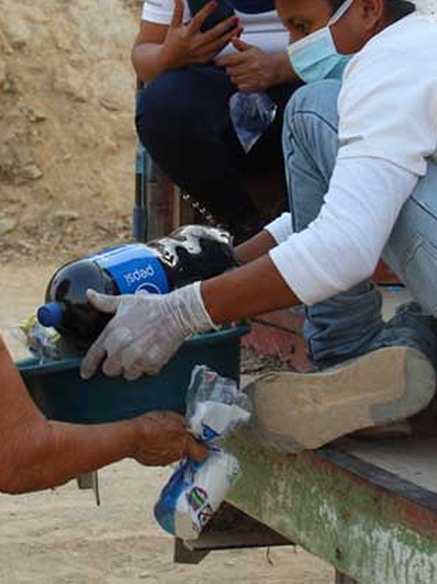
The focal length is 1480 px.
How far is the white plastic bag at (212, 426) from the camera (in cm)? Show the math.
Endpoints: (226, 378), (181, 540)
True size ~ 32.0 cm
Size in the image = sqrt((226 - 181)**2 + (540 - 378)**2) = 168 px
Distance = focal length * true size / size in the image = 1480 * 32.0 / 168 = 281.9 cm
